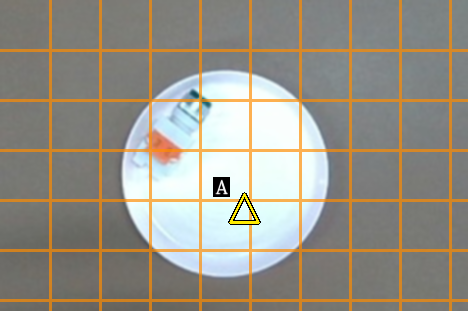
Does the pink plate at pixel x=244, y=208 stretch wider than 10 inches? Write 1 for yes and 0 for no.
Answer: 0
